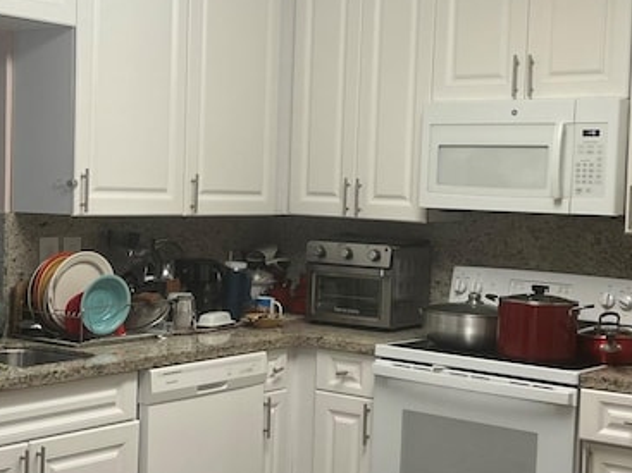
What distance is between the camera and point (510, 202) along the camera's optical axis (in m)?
3.74

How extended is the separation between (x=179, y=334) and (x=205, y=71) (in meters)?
0.96

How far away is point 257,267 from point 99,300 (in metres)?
1.04

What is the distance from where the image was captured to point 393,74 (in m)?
4.06

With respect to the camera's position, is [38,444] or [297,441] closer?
[38,444]

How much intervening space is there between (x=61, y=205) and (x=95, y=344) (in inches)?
18.4

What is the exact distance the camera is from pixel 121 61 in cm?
361

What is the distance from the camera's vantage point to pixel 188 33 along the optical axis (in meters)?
3.85

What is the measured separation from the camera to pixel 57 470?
3.08m

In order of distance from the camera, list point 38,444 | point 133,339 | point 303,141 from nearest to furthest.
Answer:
point 38,444
point 133,339
point 303,141

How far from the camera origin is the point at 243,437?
3.73 metres

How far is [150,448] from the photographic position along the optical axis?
3367 millimetres

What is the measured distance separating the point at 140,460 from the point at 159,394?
0.69ft

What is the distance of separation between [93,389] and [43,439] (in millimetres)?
227

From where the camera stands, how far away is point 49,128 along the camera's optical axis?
3.52 metres

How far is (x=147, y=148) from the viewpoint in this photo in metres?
3.72

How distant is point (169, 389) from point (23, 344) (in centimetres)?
48

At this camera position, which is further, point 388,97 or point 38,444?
point 388,97

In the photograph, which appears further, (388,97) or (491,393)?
(388,97)

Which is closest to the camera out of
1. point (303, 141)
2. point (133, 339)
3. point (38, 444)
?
point (38, 444)

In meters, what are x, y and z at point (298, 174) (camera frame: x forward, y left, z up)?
(4.30, 0.07, 0.25)

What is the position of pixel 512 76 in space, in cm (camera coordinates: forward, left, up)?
(378, -68, 55)

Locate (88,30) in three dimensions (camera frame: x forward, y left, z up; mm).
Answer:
(3480, 735, 668)
